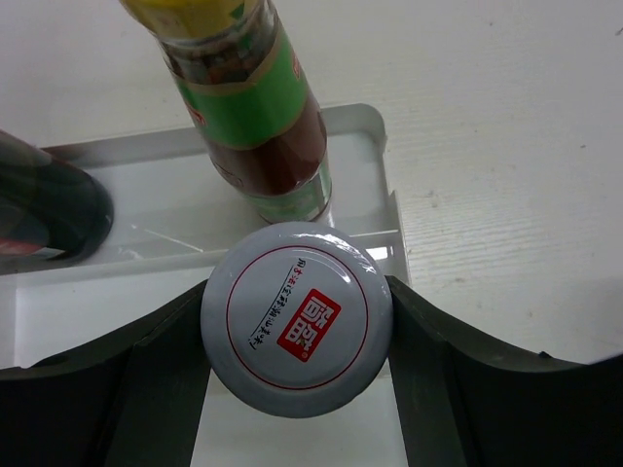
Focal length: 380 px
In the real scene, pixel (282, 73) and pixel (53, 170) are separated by 17.5 centimetres, point to point.
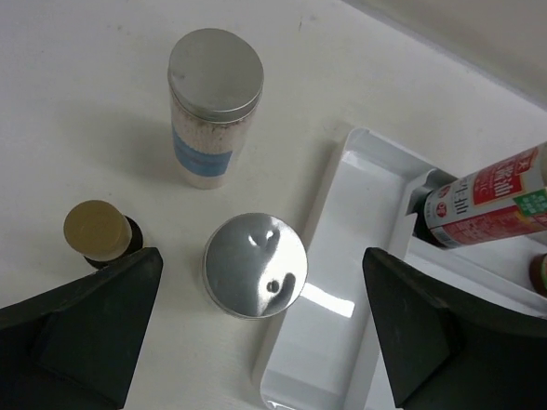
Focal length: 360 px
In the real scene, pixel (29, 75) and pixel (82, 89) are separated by 4.8 centimetres, point to point.
